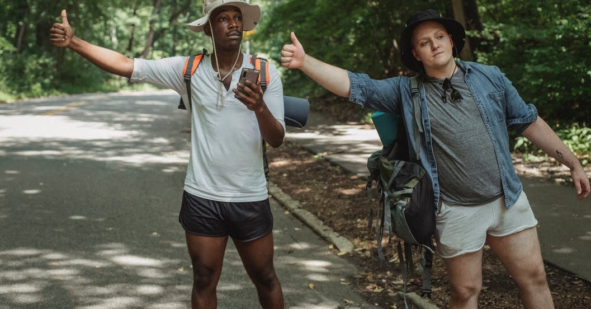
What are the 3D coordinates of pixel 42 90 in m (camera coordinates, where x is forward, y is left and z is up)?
(35.68, 13.44, 3.40)

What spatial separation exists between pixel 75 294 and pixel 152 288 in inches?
23.2

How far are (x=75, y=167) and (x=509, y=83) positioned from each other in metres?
8.98

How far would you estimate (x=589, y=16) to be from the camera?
987 centimetres

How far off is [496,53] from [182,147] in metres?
6.43

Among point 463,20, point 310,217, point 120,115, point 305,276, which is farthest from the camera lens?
point 120,115

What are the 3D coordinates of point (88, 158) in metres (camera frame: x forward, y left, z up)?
(12.08, 3.73, -0.08)

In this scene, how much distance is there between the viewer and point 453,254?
11.2 ft

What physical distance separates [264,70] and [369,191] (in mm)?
871

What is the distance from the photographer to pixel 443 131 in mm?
3326

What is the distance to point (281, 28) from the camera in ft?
65.2

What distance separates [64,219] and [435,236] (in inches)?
210

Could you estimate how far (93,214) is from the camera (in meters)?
7.88

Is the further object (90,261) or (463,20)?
(463,20)

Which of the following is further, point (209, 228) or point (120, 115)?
point (120, 115)

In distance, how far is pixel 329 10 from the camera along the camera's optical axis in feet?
53.4

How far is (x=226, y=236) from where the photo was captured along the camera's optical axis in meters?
3.69

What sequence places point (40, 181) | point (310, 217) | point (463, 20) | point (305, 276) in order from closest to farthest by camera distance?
point (305, 276) < point (310, 217) < point (40, 181) < point (463, 20)

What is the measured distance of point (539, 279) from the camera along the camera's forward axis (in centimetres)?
344

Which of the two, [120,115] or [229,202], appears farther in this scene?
[120,115]

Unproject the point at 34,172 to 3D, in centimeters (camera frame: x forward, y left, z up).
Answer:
(1055, 409, -28)

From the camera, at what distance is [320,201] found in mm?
8862

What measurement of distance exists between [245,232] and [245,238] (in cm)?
5
